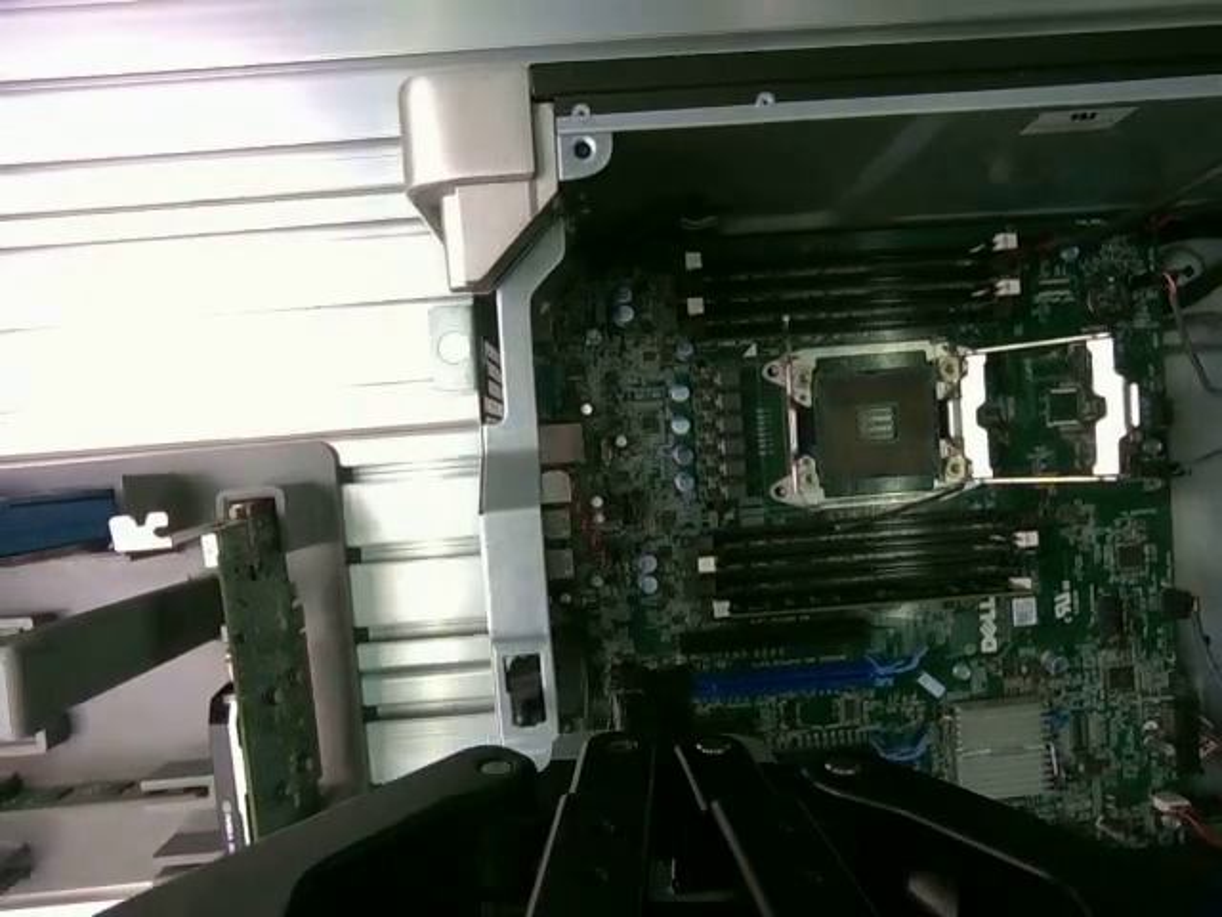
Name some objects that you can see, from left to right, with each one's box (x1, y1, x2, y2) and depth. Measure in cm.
- green motherboard: [216, 499, 321, 839], 31.1 cm
- green motherboard: [535, 227, 1195, 844], 35.3 cm

